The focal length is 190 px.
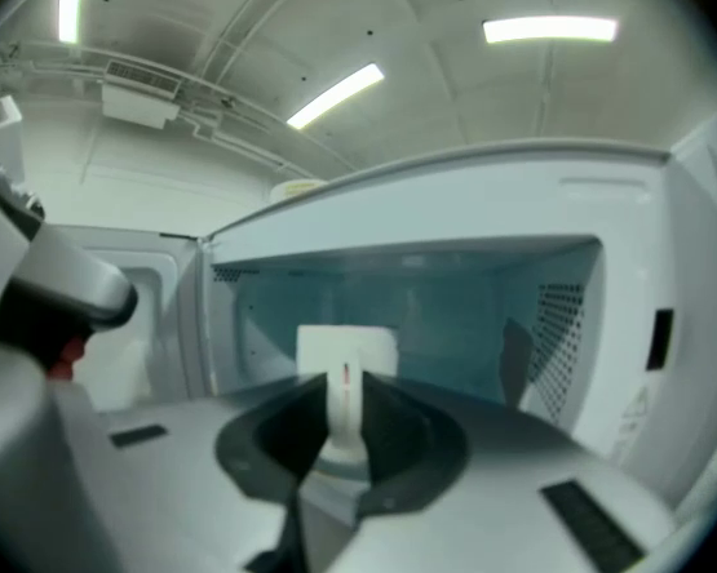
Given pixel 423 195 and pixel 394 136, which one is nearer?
pixel 423 195

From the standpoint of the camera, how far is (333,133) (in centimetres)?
313.2

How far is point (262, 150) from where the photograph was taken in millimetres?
2303

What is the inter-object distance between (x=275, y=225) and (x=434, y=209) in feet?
0.309

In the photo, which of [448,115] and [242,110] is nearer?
[242,110]

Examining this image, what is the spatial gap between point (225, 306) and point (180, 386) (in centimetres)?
10.4

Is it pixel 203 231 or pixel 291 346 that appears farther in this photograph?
pixel 203 231

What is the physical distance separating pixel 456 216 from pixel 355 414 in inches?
4.51

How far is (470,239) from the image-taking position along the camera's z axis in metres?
0.065

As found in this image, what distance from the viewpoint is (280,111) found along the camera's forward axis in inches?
92.58

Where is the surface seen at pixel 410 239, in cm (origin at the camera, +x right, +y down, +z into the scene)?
(2.1, -1.9, 7.5)

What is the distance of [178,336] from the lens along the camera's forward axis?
150 millimetres

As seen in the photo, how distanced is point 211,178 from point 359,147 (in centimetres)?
297.3

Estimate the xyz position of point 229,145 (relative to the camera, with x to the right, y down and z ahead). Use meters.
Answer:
(-1.777, -1.978, 1.992)

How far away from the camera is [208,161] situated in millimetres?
2177

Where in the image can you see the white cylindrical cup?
(346, 346)

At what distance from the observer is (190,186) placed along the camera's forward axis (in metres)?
2.018

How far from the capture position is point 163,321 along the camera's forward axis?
13.8 cm
